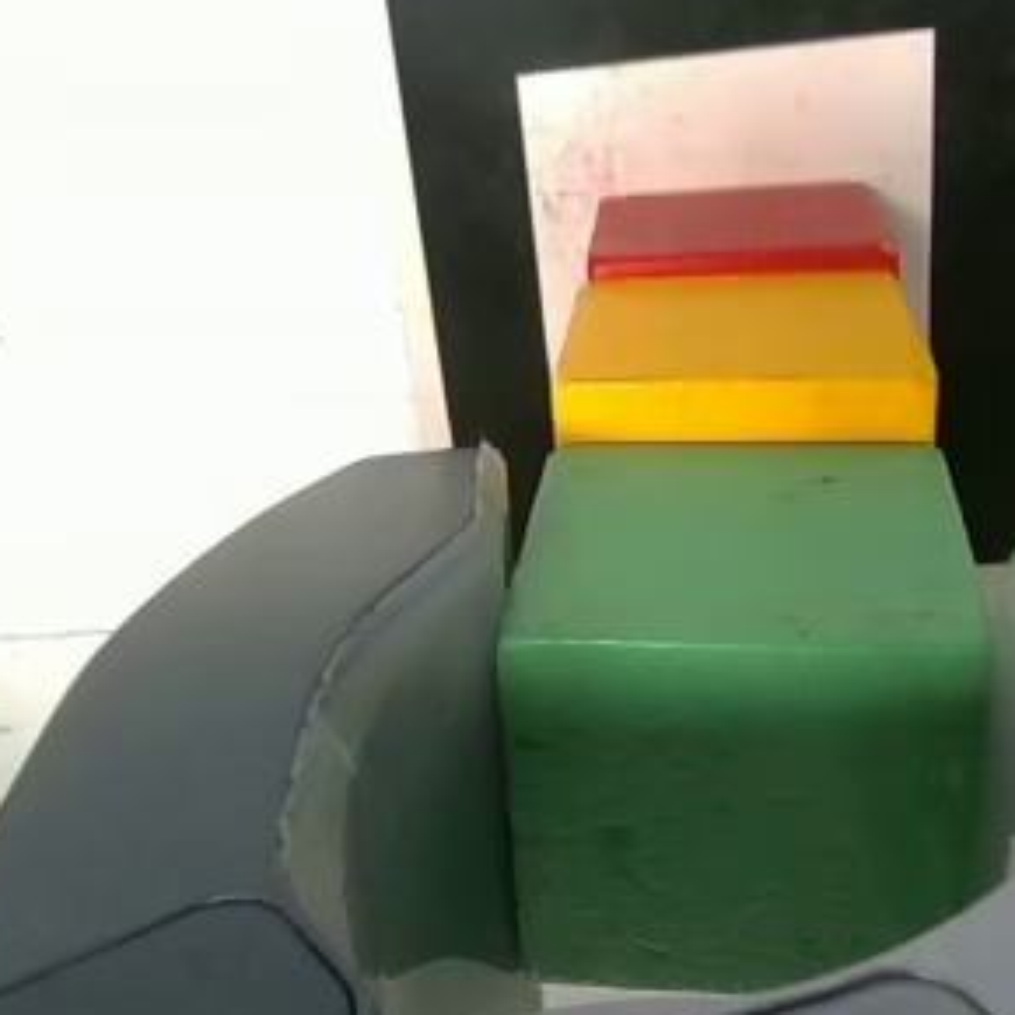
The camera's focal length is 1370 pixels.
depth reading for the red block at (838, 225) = 0.184 metres
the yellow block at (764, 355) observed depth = 0.147 metres
